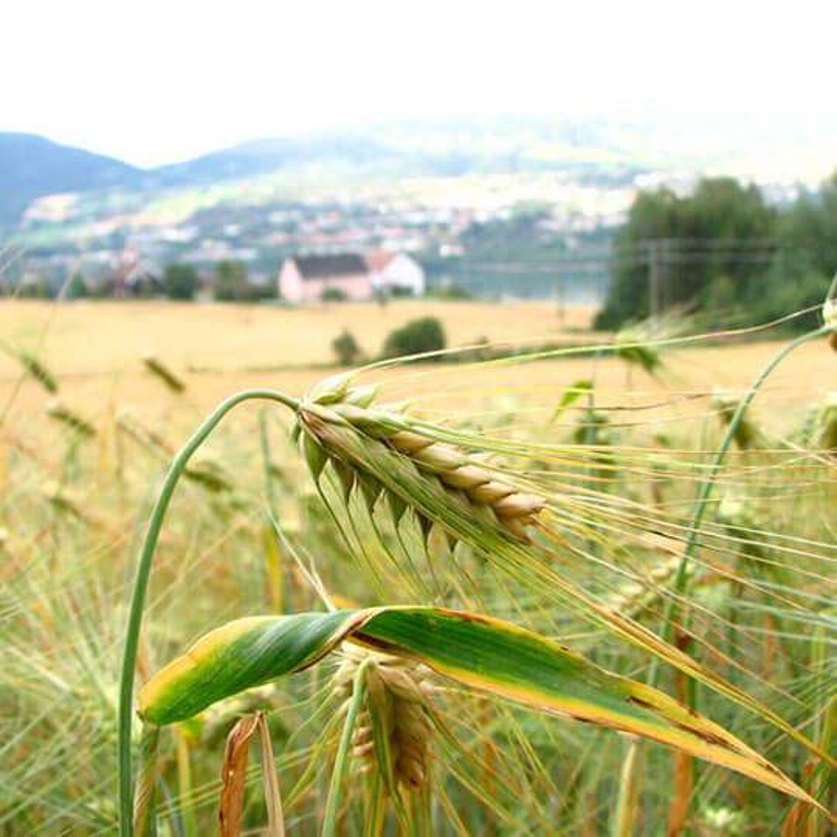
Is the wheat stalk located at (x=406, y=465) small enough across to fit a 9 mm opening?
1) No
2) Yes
1
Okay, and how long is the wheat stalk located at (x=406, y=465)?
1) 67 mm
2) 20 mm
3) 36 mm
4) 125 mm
1
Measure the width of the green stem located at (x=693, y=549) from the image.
3 mm.
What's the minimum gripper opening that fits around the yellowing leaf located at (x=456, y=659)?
16 mm.
